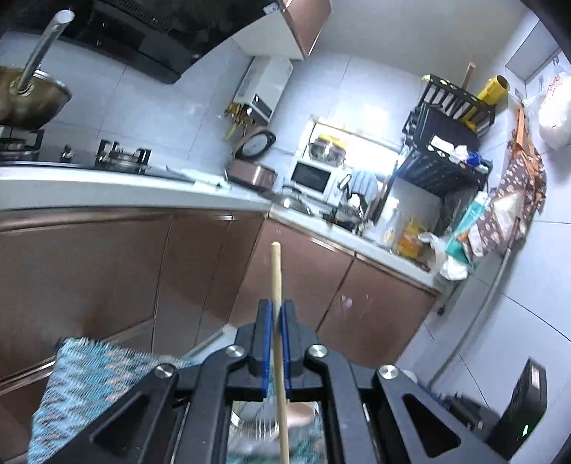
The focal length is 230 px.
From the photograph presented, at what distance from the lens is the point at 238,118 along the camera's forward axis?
135.1 centimetres

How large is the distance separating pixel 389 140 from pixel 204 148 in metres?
1.236

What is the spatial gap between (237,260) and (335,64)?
1.669 m

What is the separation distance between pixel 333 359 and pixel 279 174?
1.634 m

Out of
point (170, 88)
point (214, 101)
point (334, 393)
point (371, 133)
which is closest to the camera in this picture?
point (334, 393)

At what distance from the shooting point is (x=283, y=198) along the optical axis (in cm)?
114.4

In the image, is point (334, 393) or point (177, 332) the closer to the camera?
point (334, 393)

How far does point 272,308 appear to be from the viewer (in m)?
0.116

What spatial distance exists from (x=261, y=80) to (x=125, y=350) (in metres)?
1.484

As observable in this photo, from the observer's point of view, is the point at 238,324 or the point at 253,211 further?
the point at 238,324

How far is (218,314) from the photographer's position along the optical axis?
102.4cm

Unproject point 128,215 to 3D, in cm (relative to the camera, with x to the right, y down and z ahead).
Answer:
(-31.3, -3.7, 38.5)

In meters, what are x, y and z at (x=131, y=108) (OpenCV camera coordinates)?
(-0.639, -0.536, 0.706)

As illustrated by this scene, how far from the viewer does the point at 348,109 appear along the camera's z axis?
1.481 m

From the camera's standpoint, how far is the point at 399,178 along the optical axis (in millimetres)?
1392

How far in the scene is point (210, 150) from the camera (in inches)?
52.01

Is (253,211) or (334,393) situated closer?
(334,393)

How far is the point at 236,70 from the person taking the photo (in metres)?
1.158

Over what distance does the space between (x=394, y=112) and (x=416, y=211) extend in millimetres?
735

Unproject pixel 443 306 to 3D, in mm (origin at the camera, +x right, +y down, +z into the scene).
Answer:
(662, 298, 757)

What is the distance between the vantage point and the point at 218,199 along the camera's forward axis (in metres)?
0.658

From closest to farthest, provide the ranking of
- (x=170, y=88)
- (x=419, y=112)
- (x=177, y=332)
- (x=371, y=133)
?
(x=177, y=332) < (x=170, y=88) < (x=419, y=112) < (x=371, y=133)

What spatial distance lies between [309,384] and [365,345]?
1106 mm
